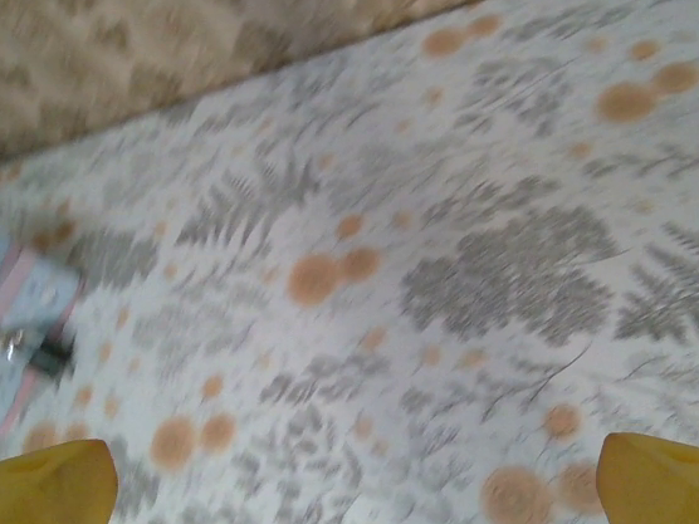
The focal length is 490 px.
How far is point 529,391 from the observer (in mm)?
314

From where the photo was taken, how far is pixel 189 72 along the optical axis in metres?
0.565

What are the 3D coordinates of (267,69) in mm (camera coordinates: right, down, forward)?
(-94, -219, 565)

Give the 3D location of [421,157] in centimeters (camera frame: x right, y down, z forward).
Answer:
(6.3, -9.0, 42.8)

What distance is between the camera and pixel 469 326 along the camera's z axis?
13.67 inches

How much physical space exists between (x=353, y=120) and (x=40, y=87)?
1.268ft

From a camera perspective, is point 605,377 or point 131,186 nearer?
point 605,377

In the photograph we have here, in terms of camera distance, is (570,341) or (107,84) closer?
(570,341)

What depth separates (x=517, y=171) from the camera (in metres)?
0.389

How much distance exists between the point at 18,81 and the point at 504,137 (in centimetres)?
54.8

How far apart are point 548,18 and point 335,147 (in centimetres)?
22.7

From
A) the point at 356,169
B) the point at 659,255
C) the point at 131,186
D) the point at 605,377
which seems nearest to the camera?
the point at 605,377

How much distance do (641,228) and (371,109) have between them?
0.848 ft

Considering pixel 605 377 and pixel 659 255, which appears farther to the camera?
pixel 659 255

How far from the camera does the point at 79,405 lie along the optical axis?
43.9cm

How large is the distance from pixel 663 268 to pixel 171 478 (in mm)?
386

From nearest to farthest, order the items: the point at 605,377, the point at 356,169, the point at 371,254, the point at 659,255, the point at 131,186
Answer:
the point at 605,377, the point at 659,255, the point at 371,254, the point at 356,169, the point at 131,186

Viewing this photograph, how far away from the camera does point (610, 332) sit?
313 mm

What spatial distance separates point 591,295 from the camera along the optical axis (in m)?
0.327

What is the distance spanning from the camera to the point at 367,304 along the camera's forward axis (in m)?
0.383

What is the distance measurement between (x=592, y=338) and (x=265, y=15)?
434 mm

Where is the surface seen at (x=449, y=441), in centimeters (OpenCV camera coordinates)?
(6.5, 11.8, 31.7)

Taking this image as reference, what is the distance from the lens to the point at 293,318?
0.401m
